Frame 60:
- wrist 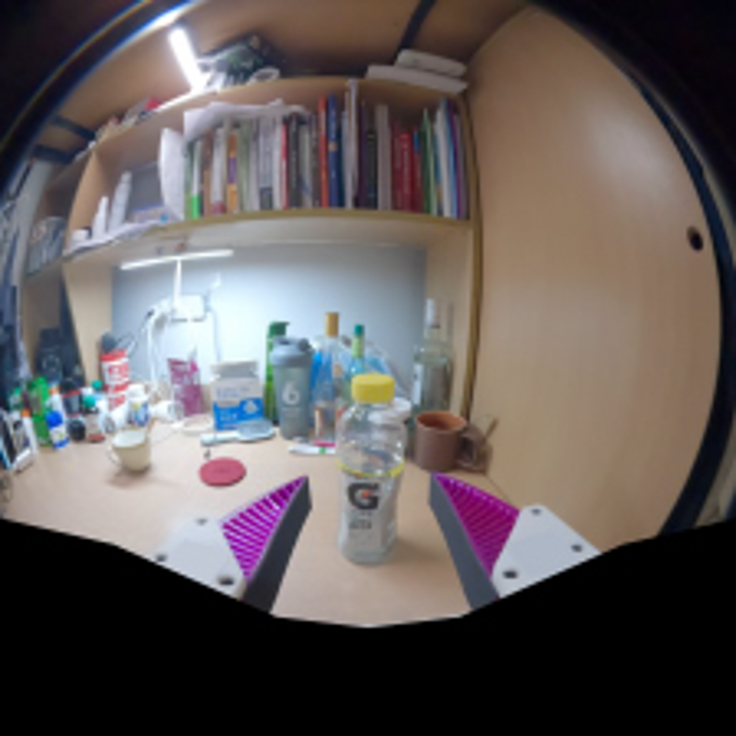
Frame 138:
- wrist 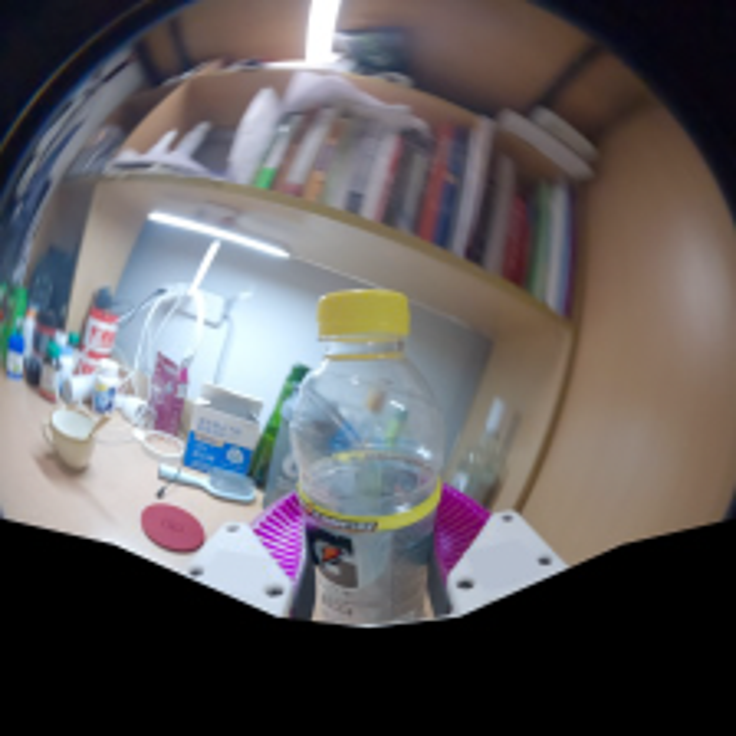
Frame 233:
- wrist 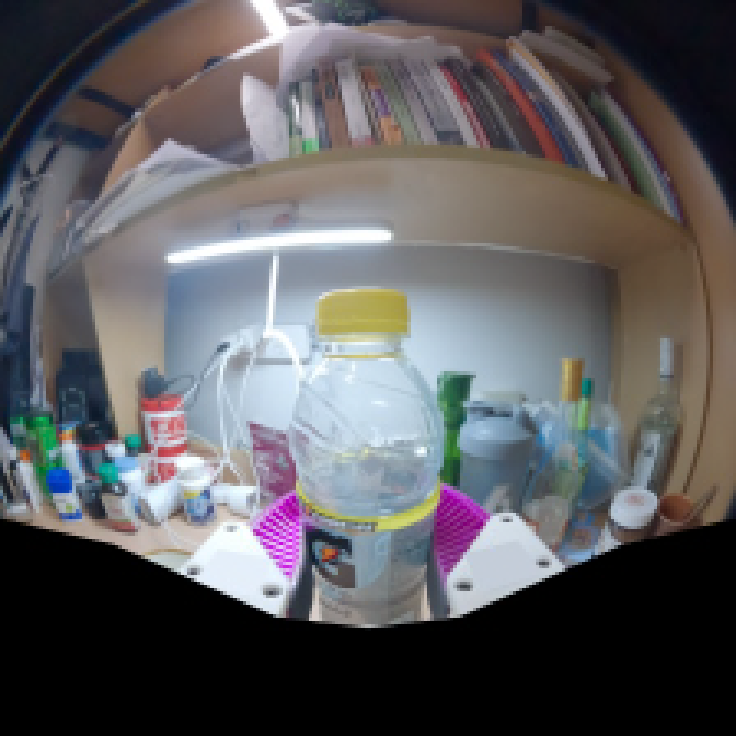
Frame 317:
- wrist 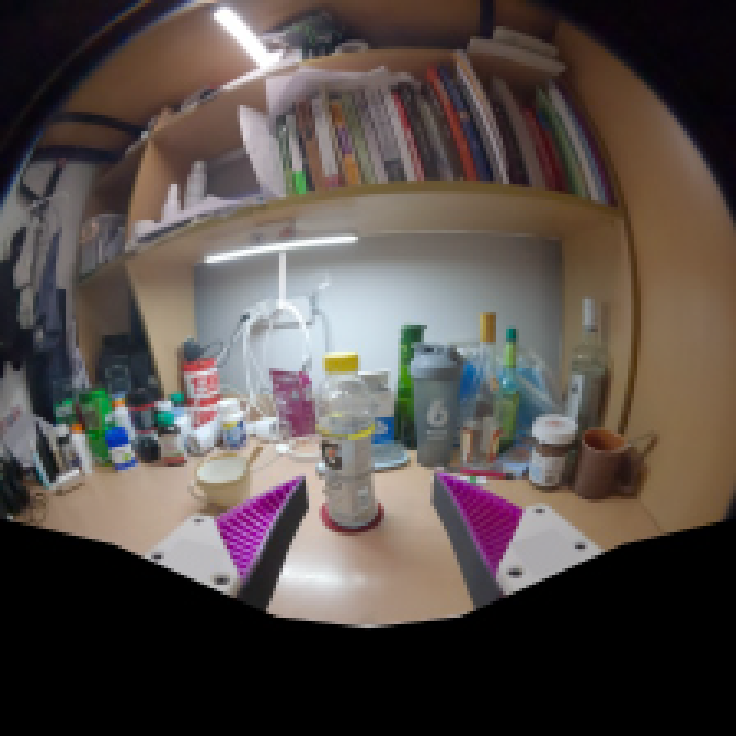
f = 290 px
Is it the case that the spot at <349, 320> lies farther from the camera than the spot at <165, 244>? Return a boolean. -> True
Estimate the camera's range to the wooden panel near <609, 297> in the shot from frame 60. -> 0.231 m.
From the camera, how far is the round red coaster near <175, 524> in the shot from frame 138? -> 0.264 m.
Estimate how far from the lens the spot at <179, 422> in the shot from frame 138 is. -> 0.508 m.
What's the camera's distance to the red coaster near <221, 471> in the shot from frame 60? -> 0.456 m.
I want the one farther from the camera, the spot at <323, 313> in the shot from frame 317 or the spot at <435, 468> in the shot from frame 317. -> The spot at <323, 313> in the shot from frame 317.
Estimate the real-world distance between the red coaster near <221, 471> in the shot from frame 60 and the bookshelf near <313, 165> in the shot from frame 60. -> 0.615 m.
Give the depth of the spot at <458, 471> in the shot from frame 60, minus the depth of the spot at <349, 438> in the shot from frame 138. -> 0.437 m.
